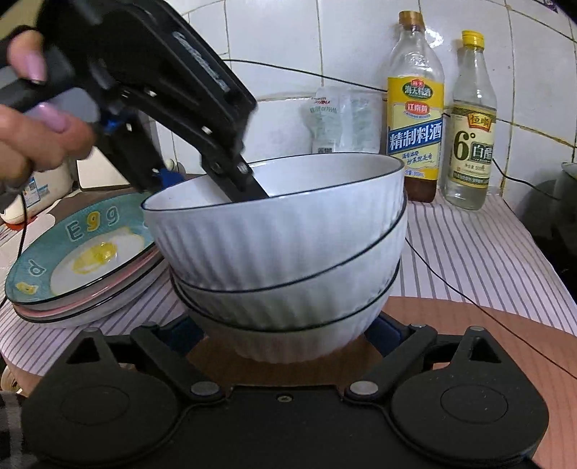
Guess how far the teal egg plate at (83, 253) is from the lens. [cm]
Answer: 22.6 centimetres
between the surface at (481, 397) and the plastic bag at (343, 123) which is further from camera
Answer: the plastic bag at (343, 123)
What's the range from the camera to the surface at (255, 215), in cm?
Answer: 6.5 centimetres
